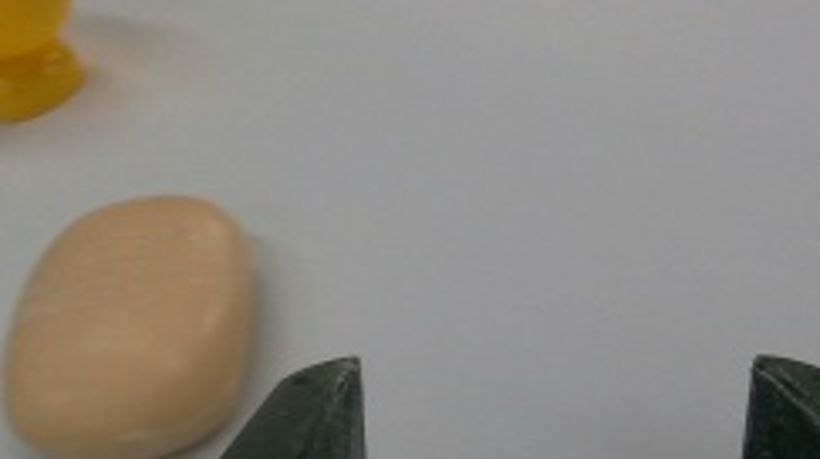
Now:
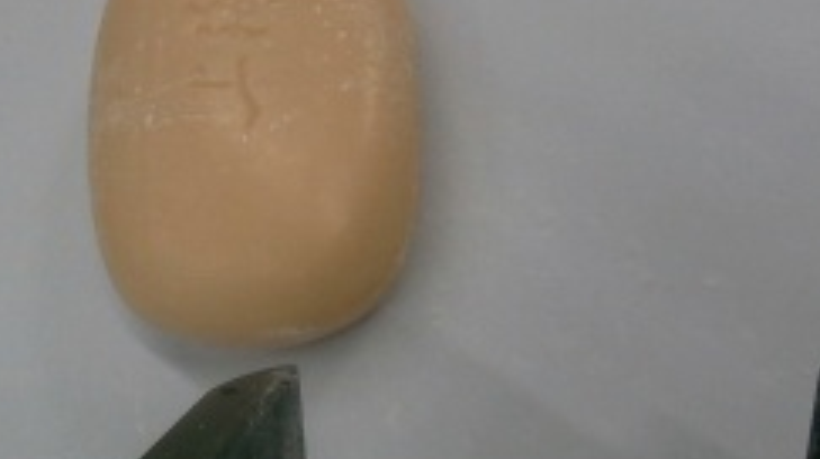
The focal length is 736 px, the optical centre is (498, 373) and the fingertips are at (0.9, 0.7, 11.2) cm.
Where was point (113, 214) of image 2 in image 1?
[16, 369]
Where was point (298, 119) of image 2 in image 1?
[158, 300]
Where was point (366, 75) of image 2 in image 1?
[211, 276]
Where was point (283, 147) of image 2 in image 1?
[145, 316]
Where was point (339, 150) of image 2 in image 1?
[185, 316]
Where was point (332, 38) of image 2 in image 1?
[188, 258]
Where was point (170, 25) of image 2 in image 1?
[79, 259]
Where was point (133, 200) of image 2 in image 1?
[32, 357]
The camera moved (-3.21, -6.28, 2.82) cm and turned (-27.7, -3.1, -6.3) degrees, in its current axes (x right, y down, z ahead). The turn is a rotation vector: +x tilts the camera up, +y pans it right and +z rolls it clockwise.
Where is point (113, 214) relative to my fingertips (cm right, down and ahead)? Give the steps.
Match in image 1: (16, 369)
Lens distortion: small
With the camera's turn undone = (16, 369) rotated by (27.7, 3.1, 6.3) degrees = (30, -72)
Parallax in y = -72 − 214 = -286 px
Pixels from centre = -72 − 373 = -445 px
Depth = (focal length × move down − pixels from centre × move ahead) / parallax = (736 × (-6.28) − (-445) × 2.82) / (-286) = (-4622.08 − (-1254.9)) / (-286) = -3367.18 / (-286) = 11.8 cm
Right of the camera = (x − centre x) × depth / focal length = (113 − 498) × 11.8 / 736 = -6.2 cm
Down from the camera = (y − centre y) × depth / focal length = (214 − 373) × 11.8 / 736 = -2.5 cm
From the fingertips = (right, down, depth) − fingertips = (-6.2, -2.5, 11.8) − (0.9, 0.7, 11.2) = (-7.1, -3.2, 0.6) cm
Between the fingers? no
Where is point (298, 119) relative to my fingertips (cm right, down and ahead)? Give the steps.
Match in image 1: (158, 300)
Lens distortion: small
With the camera's turn undone = (158, 300) rotated by (27.7, 3.1, 6.3) degrees = (176, -149)
Parallax in y = -149 − 119 = -268 px
Pixels from centre = -149 − 373 = -522 px
Depth = (focal length × move down − pixels from centre × move ahead) / parallax = (736 × (-6.28) − (-522) × 2.82) / (-268) = (-4622.08 − (-1472.04)) / (-268) = -3150.04 / (-268) = 11.8 cm
Right of the camera = (x − centre x) × depth / focal length = (298 − 498) × 11.8 / 736 = -3.2 cm
Down from the camera = (y − centre y) × depth / focal length = (119 − 373) × 11.8 / 736 = -4.1 cm
From the fingertips = (right, down, depth) − fingertips = (-3.2, -4.1, 11.8) − (0.9, 0.7, 11.2) = (-4.1, -4.8, 0.6) cm
Between the fingers? no
